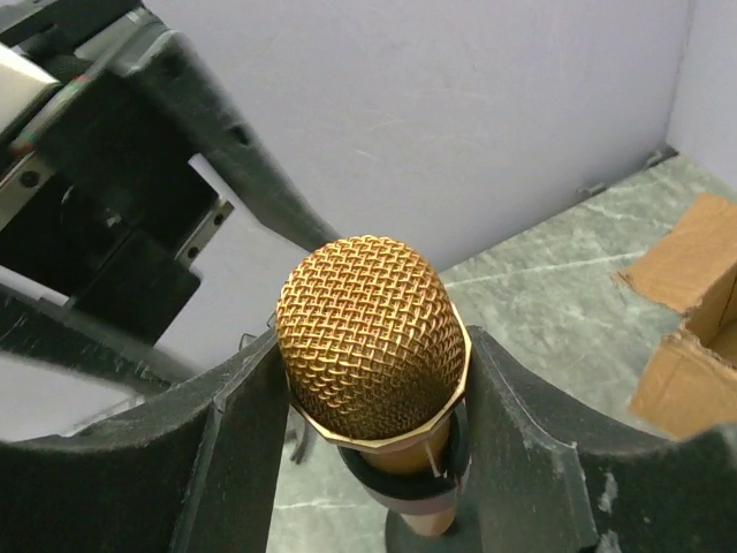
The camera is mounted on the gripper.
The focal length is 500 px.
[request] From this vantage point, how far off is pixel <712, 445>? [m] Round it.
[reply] ~0.04 meters
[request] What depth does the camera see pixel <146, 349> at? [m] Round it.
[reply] ~0.19 meters
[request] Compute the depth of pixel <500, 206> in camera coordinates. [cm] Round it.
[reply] ~59 centimeters
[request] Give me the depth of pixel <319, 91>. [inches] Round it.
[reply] ~17 inches
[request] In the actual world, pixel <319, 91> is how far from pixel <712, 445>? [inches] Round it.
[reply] ~17 inches
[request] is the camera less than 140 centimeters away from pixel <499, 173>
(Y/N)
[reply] Y
